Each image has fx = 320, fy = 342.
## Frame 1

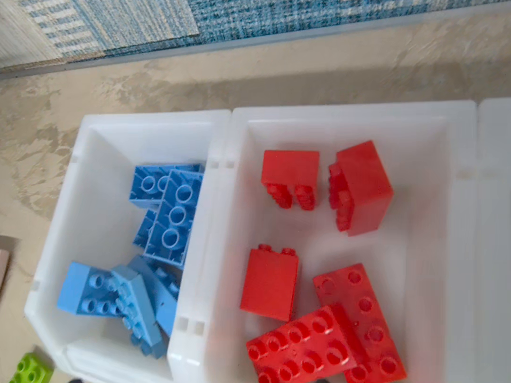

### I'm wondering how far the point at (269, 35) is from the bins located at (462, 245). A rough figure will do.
~26 centimetres.

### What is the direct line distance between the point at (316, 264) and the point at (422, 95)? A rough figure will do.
~14 centimetres.

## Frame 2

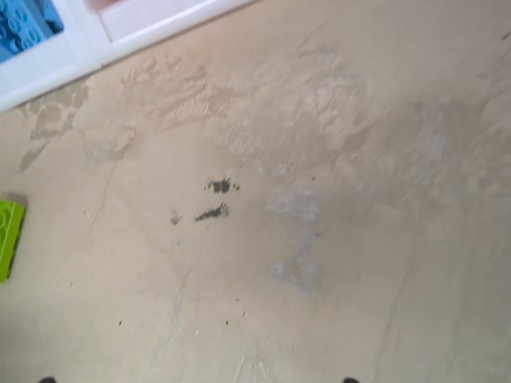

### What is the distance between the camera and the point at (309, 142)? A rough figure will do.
~21 centimetres.

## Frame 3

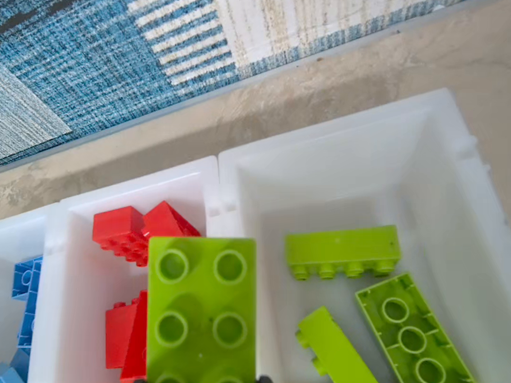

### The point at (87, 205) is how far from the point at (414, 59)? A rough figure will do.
~27 centimetres.

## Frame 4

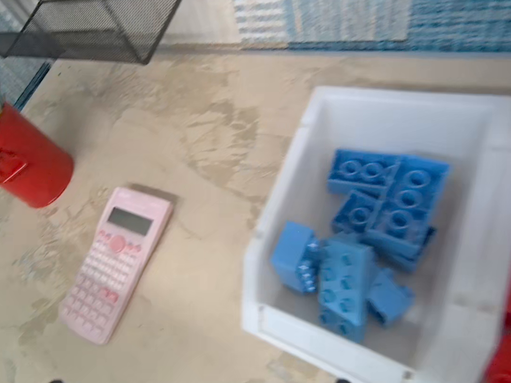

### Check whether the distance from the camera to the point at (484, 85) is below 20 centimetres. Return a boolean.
False

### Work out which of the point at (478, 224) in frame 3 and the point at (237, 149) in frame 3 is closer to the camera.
The point at (478, 224) in frame 3.

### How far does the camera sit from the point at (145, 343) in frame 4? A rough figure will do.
~28 centimetres.

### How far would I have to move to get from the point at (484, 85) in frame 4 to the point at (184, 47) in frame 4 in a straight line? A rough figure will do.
~37 centimetres.

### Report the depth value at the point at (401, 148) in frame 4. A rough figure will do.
~28 centimetres.

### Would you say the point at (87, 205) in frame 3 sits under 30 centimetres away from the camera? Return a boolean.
True

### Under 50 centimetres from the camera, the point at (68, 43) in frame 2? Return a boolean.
True

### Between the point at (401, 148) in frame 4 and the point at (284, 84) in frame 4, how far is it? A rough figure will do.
~17 centimetres.

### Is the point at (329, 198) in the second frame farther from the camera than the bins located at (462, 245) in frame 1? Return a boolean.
True

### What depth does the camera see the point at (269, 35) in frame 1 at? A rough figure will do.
~34 centimetres.

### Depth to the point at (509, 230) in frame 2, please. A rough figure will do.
~18 centimetres.

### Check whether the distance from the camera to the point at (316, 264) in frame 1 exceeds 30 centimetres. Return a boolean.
False

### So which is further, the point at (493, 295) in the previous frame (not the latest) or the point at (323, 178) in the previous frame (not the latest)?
The point at (323, 178) in the previous frame (not the latest).

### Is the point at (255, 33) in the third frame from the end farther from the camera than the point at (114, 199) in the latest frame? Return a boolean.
False

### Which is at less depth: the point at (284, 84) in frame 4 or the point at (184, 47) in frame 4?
The point at (284, 84) in frame 4.

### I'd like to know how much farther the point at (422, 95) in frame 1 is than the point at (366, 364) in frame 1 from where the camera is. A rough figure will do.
~8 centimetres.

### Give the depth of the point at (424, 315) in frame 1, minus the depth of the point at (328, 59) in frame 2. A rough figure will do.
-5 centimetres.

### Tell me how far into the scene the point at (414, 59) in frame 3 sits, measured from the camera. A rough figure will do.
~29 centimetres.

